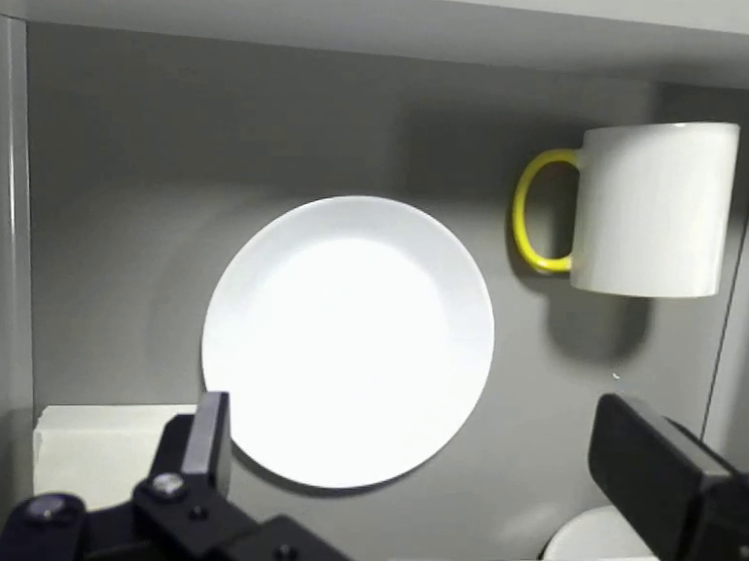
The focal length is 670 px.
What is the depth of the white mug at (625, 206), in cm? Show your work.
Actual size ≈ 9.7 cm
Opposite edges: (625, 126), (625, 296)
Apparent size = 296 − 126 = 170 px
Depth = focal length × actual size / apparent size = 670 × 9.7 / 170 = 38.2 cm
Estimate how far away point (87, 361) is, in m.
0.413
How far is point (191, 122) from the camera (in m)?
0.391
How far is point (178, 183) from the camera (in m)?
0.398
